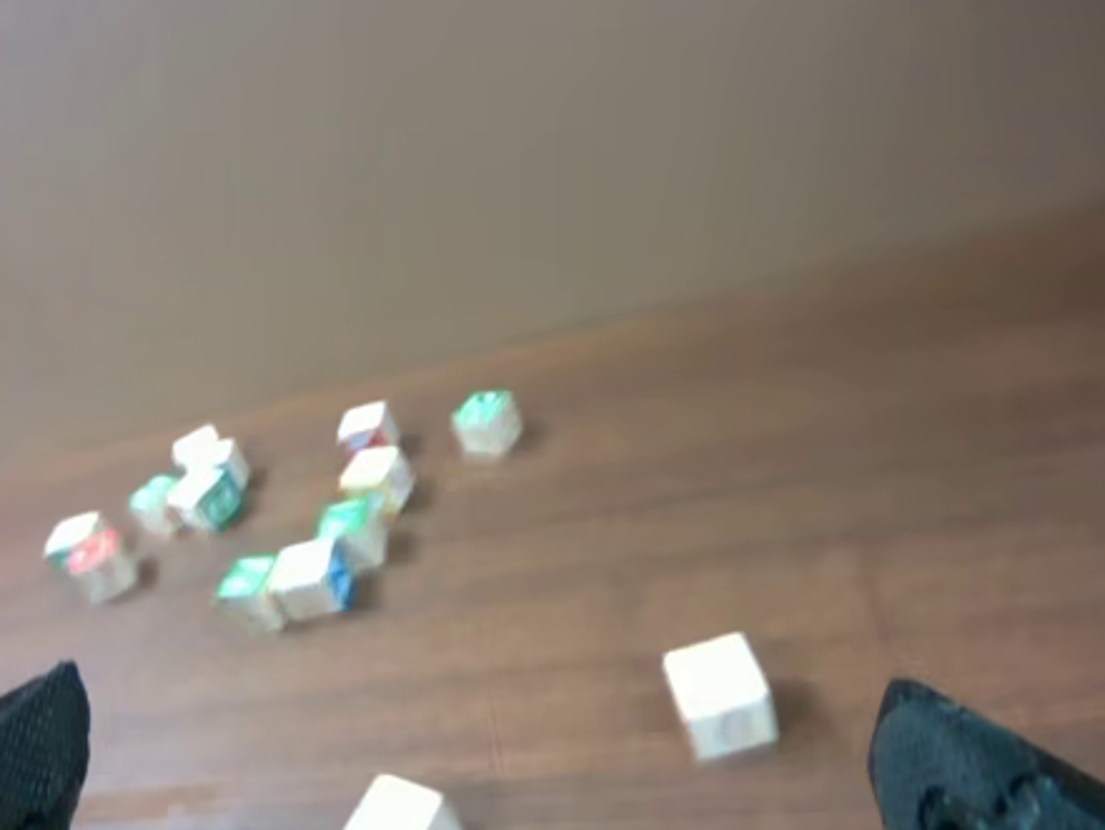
required jaw opening for the green-faced cube at pixel (484, 422): 1.6in
the pale cube at pixel (715, 673) distance from lens: 11.7in
object width the pale cube at pixel (715, 673): 1.3in
the green-faced cube at pixel (484, 422) z-depth: 20.0in
